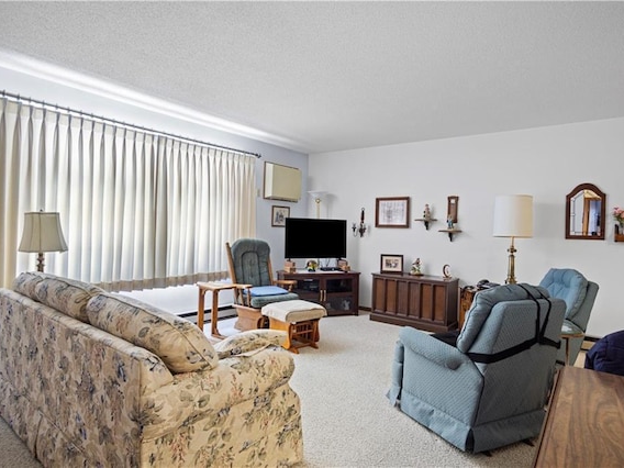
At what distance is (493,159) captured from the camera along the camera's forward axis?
193 inches

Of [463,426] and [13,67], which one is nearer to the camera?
[463,426]

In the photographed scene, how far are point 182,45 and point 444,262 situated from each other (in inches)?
162

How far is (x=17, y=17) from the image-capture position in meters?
2.40

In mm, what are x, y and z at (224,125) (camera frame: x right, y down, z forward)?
(-1135, -1406, 4973)

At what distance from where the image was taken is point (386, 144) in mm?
5769

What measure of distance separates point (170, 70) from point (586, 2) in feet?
9.41

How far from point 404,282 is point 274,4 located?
3.83 metres

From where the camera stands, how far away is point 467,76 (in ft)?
10.2

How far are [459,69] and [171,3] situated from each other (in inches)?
83.0

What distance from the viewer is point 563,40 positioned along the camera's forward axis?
2.49 m

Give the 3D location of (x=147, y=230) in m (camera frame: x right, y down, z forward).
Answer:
(-1.83, -0.04, 4.26)

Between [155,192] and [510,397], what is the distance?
3867 millimetres

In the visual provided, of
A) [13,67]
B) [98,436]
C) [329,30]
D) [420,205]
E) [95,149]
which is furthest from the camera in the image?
[420,205]

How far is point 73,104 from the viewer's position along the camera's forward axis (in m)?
3.69

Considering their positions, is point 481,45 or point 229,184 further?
point 229,184

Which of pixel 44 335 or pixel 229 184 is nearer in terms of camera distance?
pixel 44 335

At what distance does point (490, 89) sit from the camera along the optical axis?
3.39 meters

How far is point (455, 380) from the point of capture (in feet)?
7.28

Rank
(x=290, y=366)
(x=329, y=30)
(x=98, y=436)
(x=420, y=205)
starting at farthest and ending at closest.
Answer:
(x=420, y=205) → (x=329, y=30) → (x=290, y=366) → (x=98, y=436)

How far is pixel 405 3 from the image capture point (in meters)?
2.13

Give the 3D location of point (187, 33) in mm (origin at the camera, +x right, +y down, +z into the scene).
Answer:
(-826, -1328, 2535)

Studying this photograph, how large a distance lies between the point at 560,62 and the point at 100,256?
4346 mm
